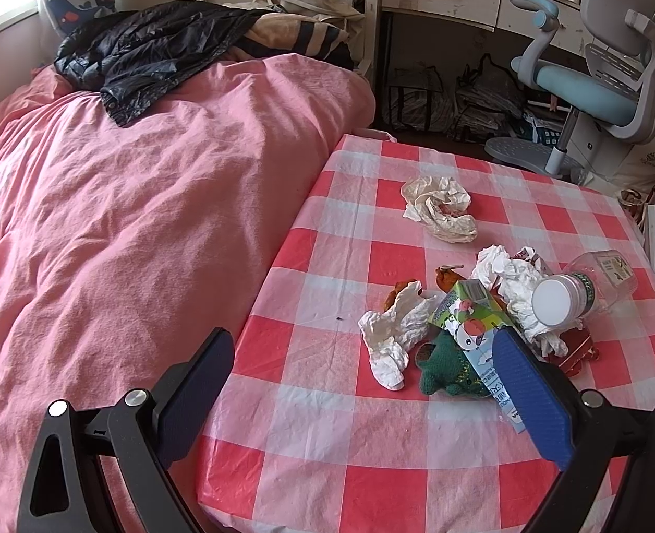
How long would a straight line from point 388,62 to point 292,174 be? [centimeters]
The distance is about 137.7 cm.
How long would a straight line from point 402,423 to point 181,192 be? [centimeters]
The distance is about 28.2 cm.
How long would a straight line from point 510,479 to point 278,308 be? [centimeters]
The distance is about 23.4 cm.
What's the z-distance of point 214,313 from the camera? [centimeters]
That's 25.3 cm.
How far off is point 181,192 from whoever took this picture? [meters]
Maybe 0.289 m.
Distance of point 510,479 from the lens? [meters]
Close to 0.169 m.
